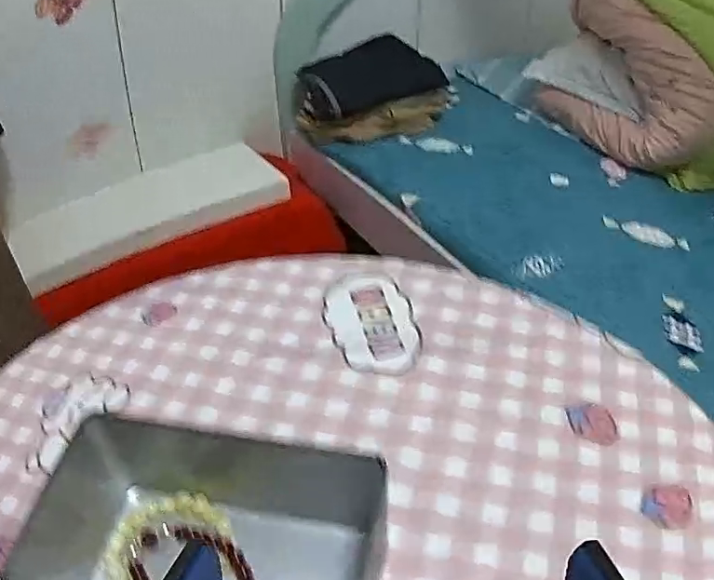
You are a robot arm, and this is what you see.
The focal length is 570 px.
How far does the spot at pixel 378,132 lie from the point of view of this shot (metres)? about 1.279 m
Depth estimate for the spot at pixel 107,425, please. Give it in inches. about 9.5 in
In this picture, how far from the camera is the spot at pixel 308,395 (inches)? about 13.1 in
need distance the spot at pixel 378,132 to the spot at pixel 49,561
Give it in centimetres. about 118.7 cm
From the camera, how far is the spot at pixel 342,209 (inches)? about 52.0 in
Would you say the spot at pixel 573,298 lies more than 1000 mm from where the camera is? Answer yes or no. no
